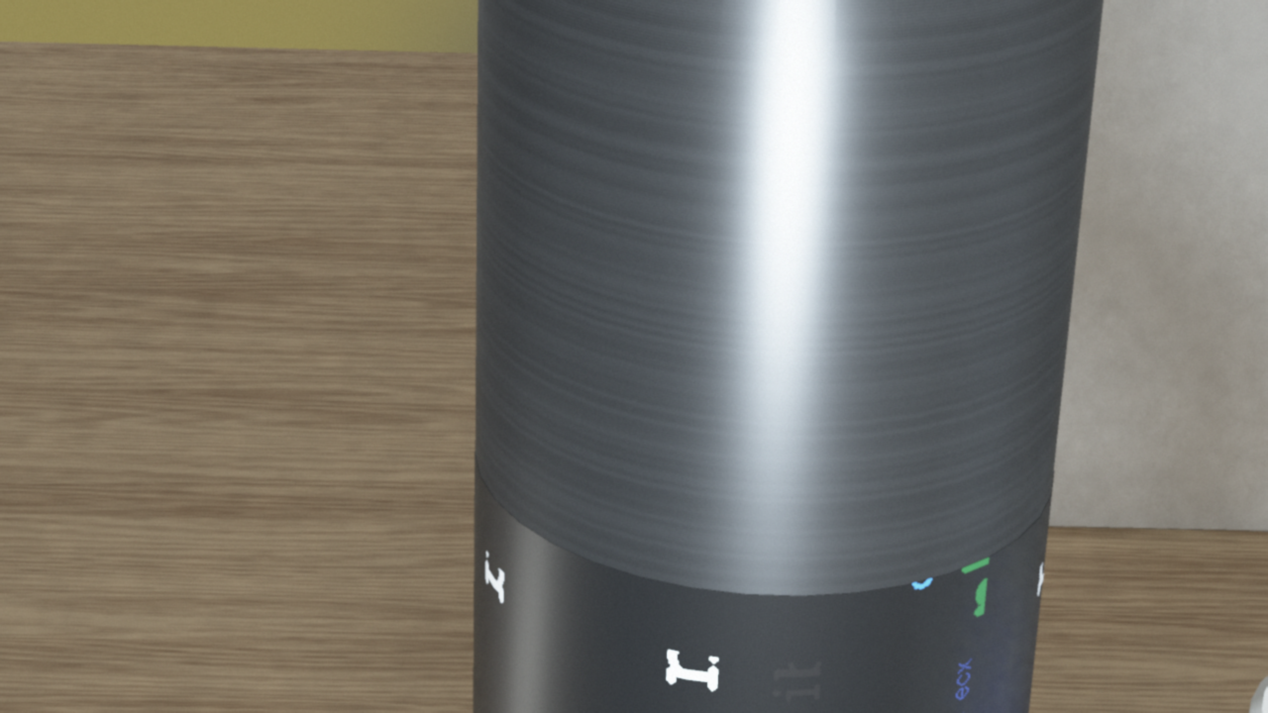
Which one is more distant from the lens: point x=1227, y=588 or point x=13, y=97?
Probably point x=13, y=97.
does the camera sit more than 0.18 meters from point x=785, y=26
Yes.
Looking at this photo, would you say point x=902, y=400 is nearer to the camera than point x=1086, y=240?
Yes.
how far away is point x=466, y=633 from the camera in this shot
It's about 3.37 meters away.
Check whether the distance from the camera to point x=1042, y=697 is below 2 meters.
No.
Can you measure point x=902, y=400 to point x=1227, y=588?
Best guess: 3.24 meters.
